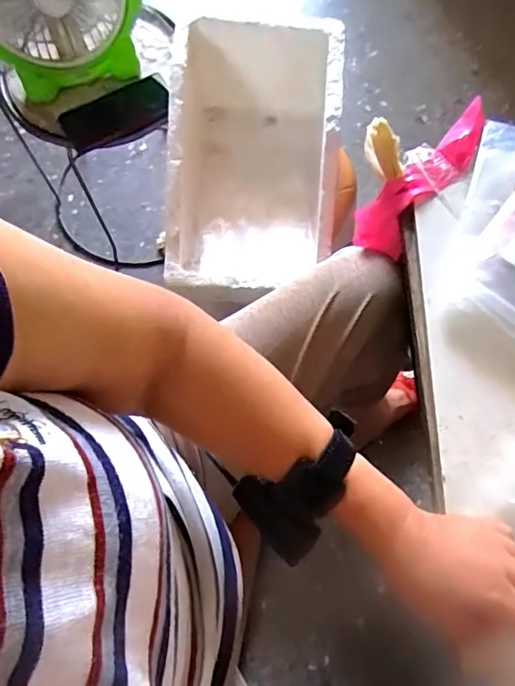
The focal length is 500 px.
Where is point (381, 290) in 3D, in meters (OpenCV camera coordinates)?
(0.117, -0.046, 0.462)

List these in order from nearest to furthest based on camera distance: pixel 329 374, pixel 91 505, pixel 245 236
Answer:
1. pixel 91 505
2. pixel 329 374
3. pixel 245 236

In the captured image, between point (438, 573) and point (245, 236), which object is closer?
point (438, 573)

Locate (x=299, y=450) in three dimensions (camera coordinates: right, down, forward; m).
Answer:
(0.029, 0.071, 0.316)

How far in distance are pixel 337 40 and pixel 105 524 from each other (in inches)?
26.23

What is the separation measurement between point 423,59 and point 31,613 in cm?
135.0

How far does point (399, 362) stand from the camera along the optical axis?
1.734 feet

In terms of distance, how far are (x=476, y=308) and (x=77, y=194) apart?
89.0 centimetres

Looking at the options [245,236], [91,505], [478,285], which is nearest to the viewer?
[91,505]

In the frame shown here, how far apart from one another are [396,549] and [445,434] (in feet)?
0.377

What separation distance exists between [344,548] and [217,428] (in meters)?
0.560

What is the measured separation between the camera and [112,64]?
0.779 metres

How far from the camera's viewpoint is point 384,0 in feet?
3.807

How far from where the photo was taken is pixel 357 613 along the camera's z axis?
0.746 m

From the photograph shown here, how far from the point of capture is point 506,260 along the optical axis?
41.6cm

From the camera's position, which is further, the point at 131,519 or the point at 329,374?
the point at 329,374

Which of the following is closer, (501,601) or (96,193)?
(501,601)

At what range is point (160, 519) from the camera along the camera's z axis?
249 mm

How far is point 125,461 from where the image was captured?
24.6 cm

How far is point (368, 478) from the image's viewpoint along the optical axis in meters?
0.322

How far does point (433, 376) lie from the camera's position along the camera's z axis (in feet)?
1.340

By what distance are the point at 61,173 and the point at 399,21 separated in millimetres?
819

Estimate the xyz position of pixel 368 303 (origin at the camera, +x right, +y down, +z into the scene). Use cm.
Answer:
(10.5, -3.4, 46.2)
